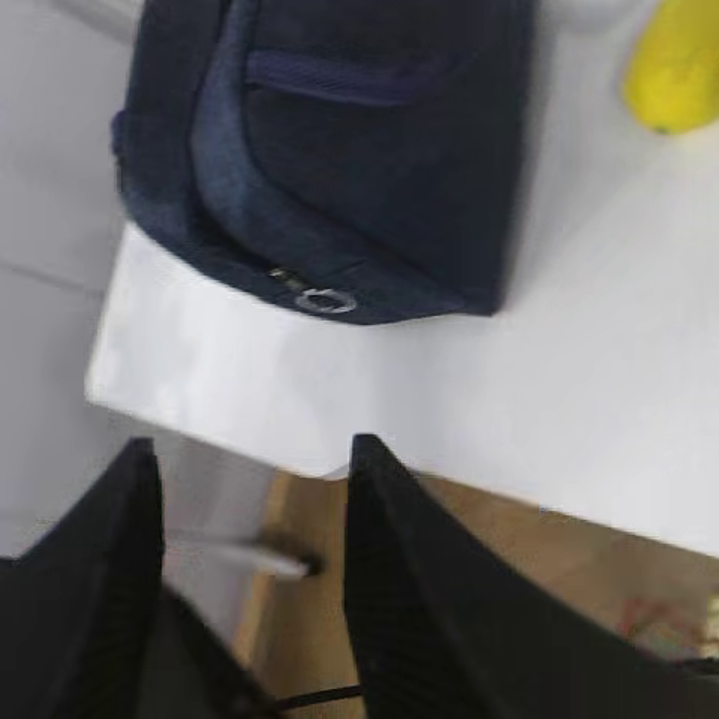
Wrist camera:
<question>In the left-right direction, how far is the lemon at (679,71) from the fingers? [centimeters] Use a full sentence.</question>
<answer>The off-center distance of the lemon at (679,71) from the gripper centerline is 19.5 cm to the right.</answer>
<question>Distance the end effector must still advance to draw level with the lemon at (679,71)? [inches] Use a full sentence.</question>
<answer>The fingertips would draw level with the lemon at (679,71) after a forward move of 9.4 in.</answer>
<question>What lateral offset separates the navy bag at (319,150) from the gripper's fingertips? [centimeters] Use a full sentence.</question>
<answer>The TCP must translate sideways to align with the navy bag at (319,150), by 3.8 cm to the right.</answer>
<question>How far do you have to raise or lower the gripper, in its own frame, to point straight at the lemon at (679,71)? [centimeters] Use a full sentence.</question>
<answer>The TCP, moving up or down in the end effector's frame to center on the lemon at (679,71), needs to go 4.3 cm up.</answer>
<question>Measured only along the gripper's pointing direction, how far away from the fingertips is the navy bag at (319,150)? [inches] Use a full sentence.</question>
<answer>The fingertips would draw level with the navy bag at (319,150) after a forward move of 9.7 in.</answer>
